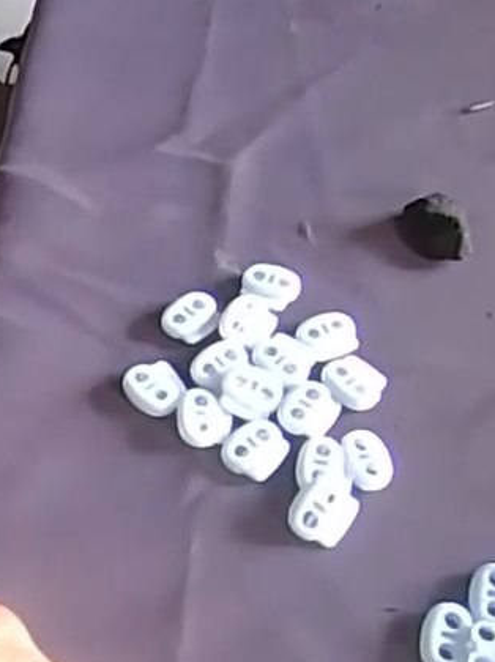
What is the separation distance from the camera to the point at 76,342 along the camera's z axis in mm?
349

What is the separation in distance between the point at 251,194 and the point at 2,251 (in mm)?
107

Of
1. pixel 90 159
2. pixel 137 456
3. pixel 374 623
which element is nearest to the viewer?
pixel 374 623

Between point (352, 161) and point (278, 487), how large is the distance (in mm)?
165

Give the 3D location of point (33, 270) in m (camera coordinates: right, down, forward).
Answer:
(-0.084, -0.024, 0.369)

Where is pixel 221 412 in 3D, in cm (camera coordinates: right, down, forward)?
(-0.9, 2.9, 32.8)

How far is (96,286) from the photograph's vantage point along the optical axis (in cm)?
36.8

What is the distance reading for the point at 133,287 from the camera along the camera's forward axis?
36.9 cm

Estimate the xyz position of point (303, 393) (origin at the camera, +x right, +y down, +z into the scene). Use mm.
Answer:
(20, 22, 335)

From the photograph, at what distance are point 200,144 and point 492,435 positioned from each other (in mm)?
181

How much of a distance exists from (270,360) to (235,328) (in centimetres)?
1.9

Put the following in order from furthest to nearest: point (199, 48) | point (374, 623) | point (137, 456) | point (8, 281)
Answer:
point (199, 48) > point (8, 281) > point (137, 456) > point (374, 623)

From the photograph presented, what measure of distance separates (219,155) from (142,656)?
22.2cm

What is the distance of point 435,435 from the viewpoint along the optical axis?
33.2 centimetres

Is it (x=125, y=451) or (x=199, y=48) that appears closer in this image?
(x=125, y=451)

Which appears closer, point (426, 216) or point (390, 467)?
point (390, 467)

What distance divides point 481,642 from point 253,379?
11.6 cm

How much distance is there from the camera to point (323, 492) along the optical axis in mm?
308

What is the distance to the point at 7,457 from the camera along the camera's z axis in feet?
1.044

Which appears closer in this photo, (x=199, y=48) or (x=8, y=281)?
(x=8, y=281)

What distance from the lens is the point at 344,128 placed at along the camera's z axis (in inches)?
16.79

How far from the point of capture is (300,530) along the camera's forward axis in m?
0.302

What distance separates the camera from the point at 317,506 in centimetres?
30.4
